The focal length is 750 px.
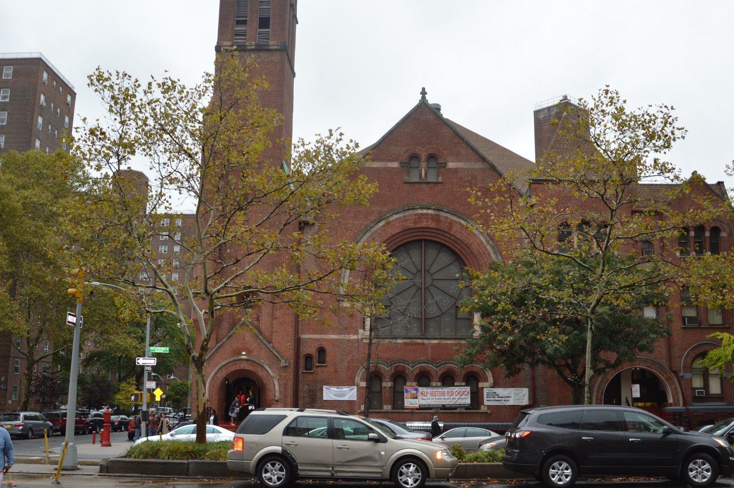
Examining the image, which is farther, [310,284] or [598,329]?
[598,329]

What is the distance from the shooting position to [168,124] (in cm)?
1932

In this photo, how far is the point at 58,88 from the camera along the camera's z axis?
78094 millimetres

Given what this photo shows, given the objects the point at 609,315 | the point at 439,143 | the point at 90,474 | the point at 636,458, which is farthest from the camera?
the point at 439,143

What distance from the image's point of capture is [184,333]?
18605mm

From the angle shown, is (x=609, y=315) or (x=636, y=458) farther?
(x=609, y=315)

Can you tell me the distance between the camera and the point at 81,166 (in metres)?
19.9

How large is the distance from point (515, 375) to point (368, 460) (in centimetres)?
2155

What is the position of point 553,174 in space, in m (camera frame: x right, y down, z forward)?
(5.26, -1.97, 20.99)

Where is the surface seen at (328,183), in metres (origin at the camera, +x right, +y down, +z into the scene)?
(-1.01, -1.61, 19.97)

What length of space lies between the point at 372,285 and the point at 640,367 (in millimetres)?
23736

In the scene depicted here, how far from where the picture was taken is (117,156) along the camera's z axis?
63.0ft

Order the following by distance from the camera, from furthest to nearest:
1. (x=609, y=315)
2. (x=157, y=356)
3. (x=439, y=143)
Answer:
(x=157, y=356), (x=439, y=143), (x=609, y=315)

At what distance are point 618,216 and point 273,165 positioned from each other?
62.5ft

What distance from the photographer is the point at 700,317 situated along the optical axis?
39.9m

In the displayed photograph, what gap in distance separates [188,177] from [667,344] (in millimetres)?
29130

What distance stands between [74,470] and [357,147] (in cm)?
1145

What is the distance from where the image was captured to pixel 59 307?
4809cm

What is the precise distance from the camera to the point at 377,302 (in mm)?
21540

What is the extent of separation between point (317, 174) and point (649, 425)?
1027 centimetres

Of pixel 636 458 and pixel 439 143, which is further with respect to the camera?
pixel 439 143

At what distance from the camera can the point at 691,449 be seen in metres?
15.3

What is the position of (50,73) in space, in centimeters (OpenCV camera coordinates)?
(-3151, -1697, 7606)
